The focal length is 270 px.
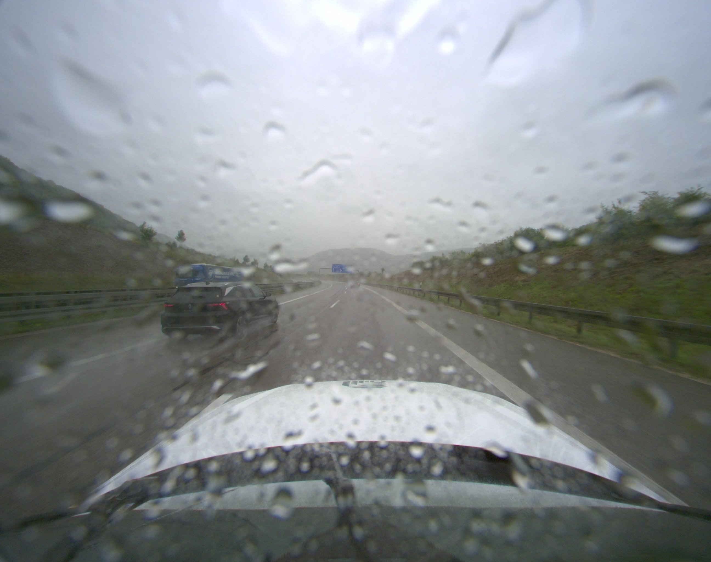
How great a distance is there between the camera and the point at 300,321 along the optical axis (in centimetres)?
994

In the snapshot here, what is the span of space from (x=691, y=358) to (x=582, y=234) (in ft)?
51.6

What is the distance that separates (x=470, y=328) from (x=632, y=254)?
1014 cm

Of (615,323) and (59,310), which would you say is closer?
(615,323)

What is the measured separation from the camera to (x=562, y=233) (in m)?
18.8

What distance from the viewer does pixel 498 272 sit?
22132 mm

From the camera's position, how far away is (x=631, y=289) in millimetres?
9637

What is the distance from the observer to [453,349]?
18.8 ft

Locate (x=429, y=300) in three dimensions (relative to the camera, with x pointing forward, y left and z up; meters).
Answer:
(18.69, -4.86, -1.49)

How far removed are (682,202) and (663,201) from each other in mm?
1194

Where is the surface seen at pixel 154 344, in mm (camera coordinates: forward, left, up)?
(4998, 3864, -1212)

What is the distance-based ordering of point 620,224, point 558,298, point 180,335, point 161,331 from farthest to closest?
1. point 620,224
2. point 558,298
3. point 180,335
4. point 161,331

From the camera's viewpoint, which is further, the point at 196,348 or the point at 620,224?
the point at 620,224

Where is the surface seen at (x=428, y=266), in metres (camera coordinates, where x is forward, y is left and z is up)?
(51.78, -13.18, 2.54)

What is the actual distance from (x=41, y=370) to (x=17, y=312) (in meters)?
6.23

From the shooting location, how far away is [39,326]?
28.1ft

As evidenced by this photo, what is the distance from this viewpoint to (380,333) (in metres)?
7.38

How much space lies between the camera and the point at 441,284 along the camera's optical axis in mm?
31154

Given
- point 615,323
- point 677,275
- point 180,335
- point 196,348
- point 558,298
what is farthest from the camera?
point 558,298

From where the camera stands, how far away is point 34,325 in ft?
28.1

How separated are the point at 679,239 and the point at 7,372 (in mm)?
19399

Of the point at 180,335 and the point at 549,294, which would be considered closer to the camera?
the point at 180,335

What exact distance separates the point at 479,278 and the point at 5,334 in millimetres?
25817
